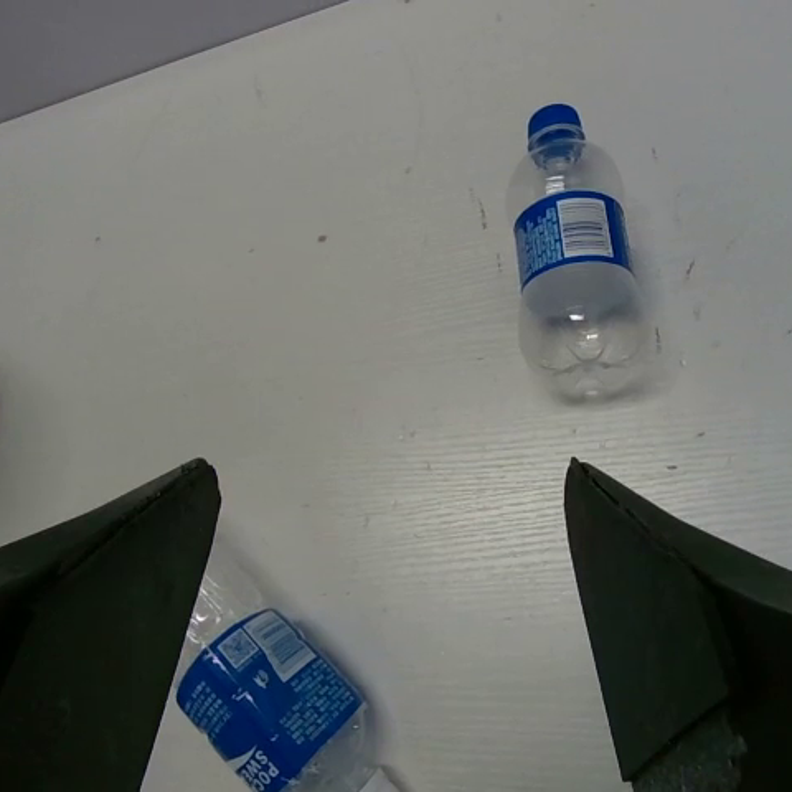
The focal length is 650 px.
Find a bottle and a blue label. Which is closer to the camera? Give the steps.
Bottle: pixel (584, 329), depth ≈ 35.2 cm
Blue label: pixel (269, 702), depth ≈ 29.0 cm
Comparison: 29.0 < 35.2
Closer: blue label
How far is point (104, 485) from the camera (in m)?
0.43
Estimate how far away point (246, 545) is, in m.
0.38
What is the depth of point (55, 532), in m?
0.10
